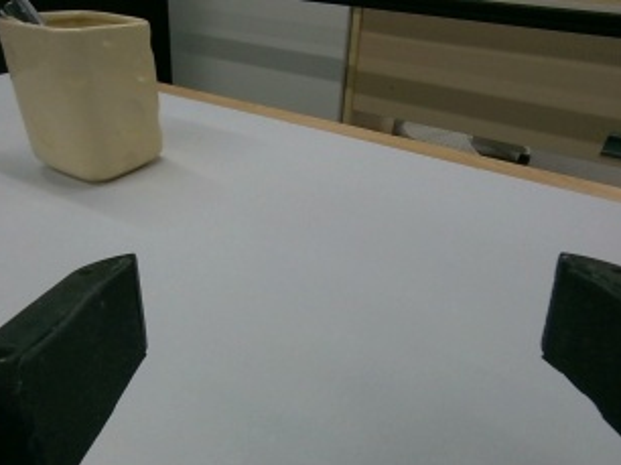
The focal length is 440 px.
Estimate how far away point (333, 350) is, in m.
0.209
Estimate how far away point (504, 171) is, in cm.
45.7
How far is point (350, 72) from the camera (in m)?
1.493
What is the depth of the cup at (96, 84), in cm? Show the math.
True span ≈ 9.7 cm
Opposite edges: (17, 96), (154, 77)
Span in pixels = √((154 − 17)² + (96 − 77)²) = 138 px
Depth = focal length × true span / span in pixels = 440 × 9.7 / 138 = 30.9 cm
